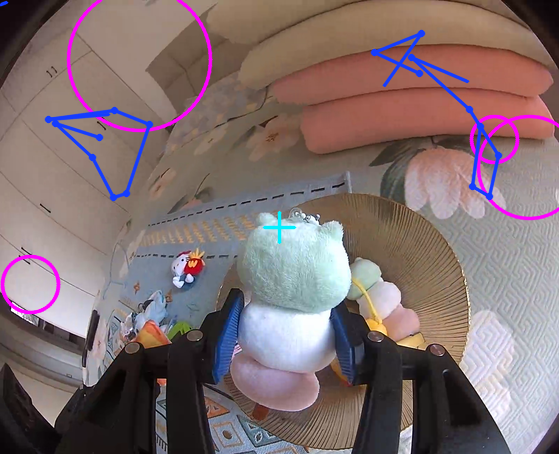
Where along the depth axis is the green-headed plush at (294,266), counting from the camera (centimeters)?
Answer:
8.5 cm
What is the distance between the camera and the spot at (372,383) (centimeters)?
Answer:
4.8 cm
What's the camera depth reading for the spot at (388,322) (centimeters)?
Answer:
17.9 cm
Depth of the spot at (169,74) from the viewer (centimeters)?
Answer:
109.9 cm
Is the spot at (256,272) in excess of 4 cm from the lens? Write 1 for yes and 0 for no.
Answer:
1
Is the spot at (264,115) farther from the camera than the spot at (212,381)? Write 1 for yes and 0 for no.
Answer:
1
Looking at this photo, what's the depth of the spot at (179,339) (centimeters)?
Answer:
7.0 cm
